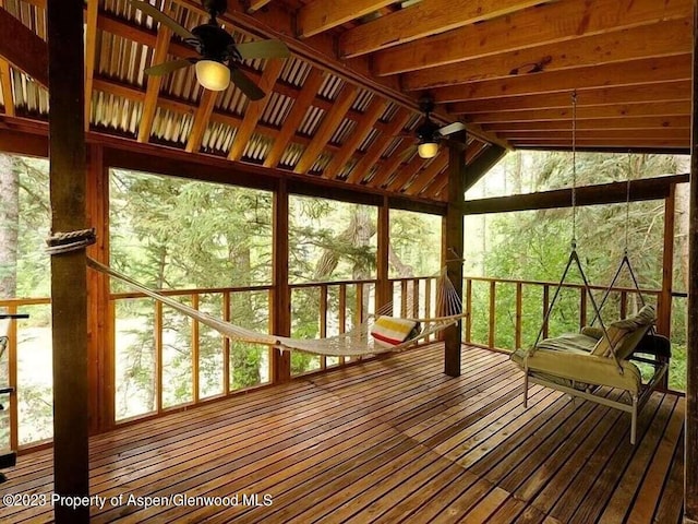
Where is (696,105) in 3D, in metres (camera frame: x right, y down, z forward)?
(1.10, -0.49, 1.08)

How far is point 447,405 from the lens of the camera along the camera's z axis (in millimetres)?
3223

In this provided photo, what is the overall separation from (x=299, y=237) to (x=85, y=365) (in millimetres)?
5048

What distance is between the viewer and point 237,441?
2592 mm

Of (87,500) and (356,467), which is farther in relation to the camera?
(356,467)

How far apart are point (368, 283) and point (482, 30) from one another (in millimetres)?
2935

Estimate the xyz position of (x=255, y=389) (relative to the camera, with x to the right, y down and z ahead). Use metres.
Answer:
(-0.96, 1.31, 3.52)

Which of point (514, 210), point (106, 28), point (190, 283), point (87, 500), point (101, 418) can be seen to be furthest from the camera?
point (190, 283)

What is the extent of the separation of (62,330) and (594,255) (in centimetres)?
841

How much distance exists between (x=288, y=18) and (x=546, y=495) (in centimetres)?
343

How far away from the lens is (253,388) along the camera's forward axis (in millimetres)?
3523

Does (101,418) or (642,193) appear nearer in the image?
(101,418)

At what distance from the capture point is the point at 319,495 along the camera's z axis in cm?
202

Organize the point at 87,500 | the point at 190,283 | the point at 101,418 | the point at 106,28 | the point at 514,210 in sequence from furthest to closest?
the point at 190,283
the point at 514,210
the point at 101,418
the point at 106,28
the point at 87,500

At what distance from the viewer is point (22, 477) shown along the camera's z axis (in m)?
2.14

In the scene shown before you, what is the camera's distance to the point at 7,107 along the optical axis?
2.22 meters

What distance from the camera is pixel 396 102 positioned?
3.20 meters

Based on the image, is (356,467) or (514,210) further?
(514,210)

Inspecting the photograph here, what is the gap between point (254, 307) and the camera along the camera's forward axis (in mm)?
6035

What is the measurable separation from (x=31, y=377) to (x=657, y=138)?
8411mm

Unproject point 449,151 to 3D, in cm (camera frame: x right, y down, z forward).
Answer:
(117, -128, 396)

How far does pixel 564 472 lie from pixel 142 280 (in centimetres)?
561

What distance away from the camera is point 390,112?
12.9 feet
